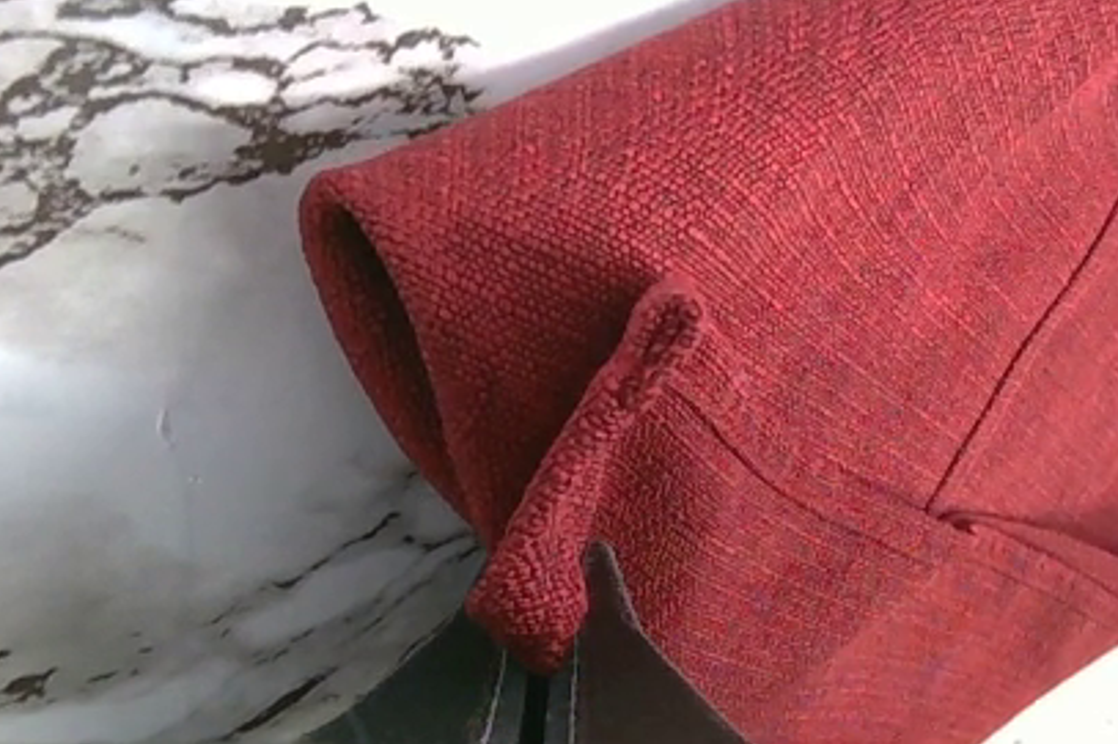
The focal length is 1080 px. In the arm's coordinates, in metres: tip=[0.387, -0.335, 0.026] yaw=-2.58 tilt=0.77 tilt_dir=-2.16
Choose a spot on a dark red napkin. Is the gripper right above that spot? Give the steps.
Dark red napkin: at (850, 303)
Spot straight below the gripper: (527, 540)
Offset right in the picture ~ 0.057 m
Offset up in the picture ~ 0.022 m
Picture right, in the arm's axes = (cos(yaw), sin(yaw)) = (cos(-2.58), sin(-2.58)) = (-0.846, -0.533)
Picture up, in the arm's axes = (-sin(yaw), cos(yaw)) = (0.533, -0.846)
Move = offset right * picture right + offset up * picture up = 0.057 * (-0.846, -0.533) + 0.022 * (0.533, -0.846) = (-0.036, -0.049) m
Goal = tip + move = (0.387, -0.335) + (-0.036, -0.049) = (0.351, -0.384) m
Distance to move = sqrt((-0.036)**2 + (-0.049)**2) = 0.061 m
Lined up (within 0.02 m)? 0.061 >= 0.02, so no
